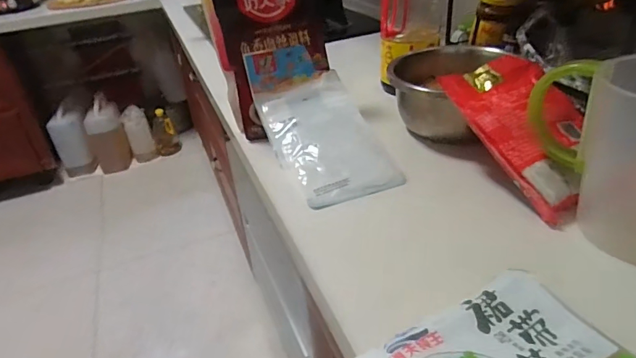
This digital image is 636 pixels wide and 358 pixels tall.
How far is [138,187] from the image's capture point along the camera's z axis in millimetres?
2378

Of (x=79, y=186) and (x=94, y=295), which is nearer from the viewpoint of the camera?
(x=94, y=295)

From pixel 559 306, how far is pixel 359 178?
260 millimetres

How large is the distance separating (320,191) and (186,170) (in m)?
2.081

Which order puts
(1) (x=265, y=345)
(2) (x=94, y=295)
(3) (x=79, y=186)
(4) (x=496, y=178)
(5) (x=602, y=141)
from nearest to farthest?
(5) (x=602, y=141), (4) (x=496, y=178), (1) (x=265, y=345), (2) (x=94, y=295), (3) (x=79, y=186)

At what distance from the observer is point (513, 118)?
1.601 ft

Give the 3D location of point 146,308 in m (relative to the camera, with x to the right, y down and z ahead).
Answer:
(-0.636, 0.481, 1.616)

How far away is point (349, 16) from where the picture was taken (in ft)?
3.937

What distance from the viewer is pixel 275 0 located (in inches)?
25.09

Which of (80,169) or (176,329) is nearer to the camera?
(176,329)

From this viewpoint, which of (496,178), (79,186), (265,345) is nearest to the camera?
(496,178)

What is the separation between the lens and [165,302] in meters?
1.634

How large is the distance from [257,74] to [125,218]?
5.621 ft

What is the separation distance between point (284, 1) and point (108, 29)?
218.6 centimetres

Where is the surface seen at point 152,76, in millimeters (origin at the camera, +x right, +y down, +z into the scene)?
(-971, -601, 2568)

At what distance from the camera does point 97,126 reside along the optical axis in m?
2.399

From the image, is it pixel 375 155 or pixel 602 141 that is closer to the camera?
pixel 602 141

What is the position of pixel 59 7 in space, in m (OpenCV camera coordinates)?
(-1.156, -0.769, 1.954)

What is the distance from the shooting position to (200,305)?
1591 millimetres

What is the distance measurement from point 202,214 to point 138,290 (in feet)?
1.615

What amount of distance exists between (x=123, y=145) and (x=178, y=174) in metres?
0.388

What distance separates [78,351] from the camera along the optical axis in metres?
1.522

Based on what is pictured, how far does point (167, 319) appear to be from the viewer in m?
1.550
